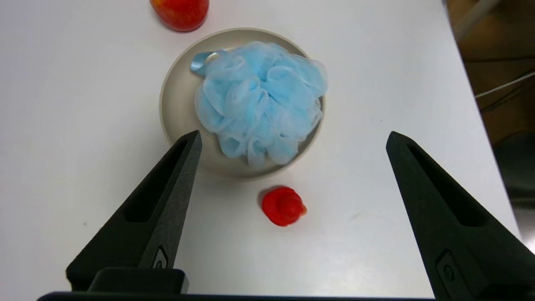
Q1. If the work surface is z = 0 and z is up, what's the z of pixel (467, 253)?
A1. 280mm

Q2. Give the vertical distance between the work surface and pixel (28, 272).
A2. 0mm

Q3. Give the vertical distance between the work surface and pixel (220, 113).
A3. 91mm

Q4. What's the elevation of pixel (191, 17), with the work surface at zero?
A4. 36mm

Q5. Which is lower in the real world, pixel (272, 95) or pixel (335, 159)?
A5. Pixel (335, 159)

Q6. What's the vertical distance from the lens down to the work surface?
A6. 357mm

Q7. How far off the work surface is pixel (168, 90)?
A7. 20mm

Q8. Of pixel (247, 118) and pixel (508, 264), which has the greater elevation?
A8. Pixel (508, 264)

